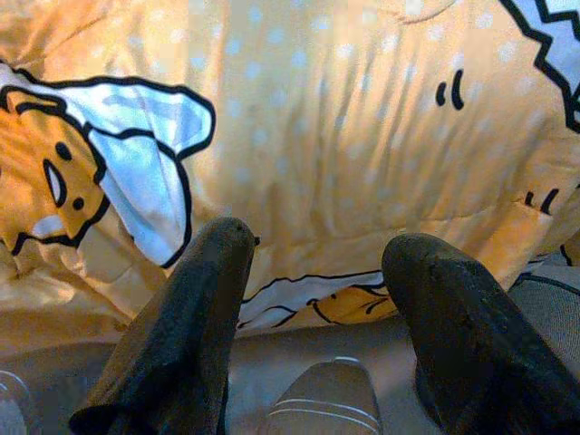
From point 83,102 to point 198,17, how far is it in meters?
0.101

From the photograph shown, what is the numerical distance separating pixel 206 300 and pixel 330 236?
251mm

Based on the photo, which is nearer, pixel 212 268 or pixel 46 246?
pixel 212 268

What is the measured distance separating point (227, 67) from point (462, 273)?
0.227 metres

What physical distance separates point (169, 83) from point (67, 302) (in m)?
0.212

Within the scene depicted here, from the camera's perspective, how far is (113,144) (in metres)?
0.251

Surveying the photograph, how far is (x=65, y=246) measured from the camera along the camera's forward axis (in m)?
0.274

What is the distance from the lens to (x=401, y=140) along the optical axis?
255 millimetres

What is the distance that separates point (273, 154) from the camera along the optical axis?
254mm

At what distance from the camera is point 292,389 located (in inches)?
10.01

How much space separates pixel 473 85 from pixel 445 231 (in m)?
0.132

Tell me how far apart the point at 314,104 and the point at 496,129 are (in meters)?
0.126

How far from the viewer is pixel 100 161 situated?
0.819ft

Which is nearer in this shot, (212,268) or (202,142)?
(212,268)

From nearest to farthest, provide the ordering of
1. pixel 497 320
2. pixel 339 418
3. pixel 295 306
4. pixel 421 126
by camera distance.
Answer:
pixel 497 320 → pixel 339 418 → pixel 421 126 → pixel 295 306

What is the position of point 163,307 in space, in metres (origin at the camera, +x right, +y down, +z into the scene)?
(-0.022, 0.016, 0.064)

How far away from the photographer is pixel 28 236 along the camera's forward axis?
0.269m

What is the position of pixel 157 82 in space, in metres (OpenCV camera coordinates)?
(-0.092, -0.093, 0.257)

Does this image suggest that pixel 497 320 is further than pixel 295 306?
No

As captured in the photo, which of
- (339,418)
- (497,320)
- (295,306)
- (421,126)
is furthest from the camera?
(295,306)

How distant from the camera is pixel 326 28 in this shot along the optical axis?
0.249 m

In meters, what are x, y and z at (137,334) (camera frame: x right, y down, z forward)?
(-0.025, 0.020, 0.061)

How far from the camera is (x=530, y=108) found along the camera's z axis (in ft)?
0.804
